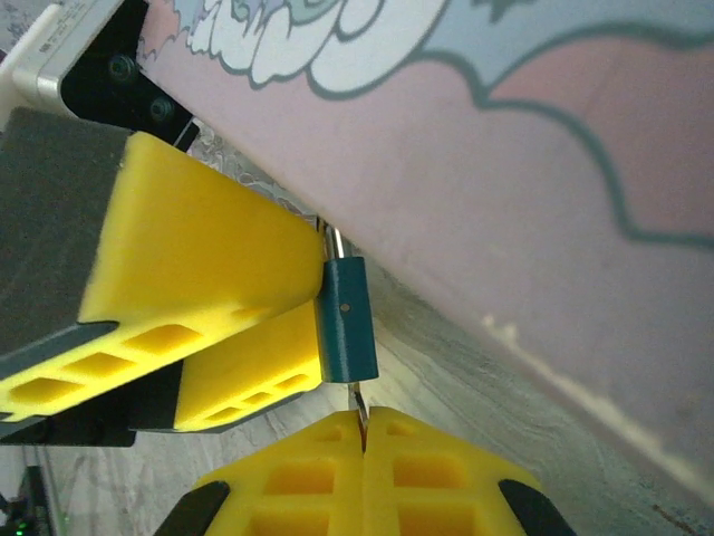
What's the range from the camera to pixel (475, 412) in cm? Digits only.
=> 10.5
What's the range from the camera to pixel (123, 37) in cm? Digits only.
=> 12.0
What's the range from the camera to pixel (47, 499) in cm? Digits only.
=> 39.0
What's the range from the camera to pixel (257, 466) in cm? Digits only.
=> 6.9
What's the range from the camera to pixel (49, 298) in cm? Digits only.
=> 6.1
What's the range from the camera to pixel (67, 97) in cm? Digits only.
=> 11.5
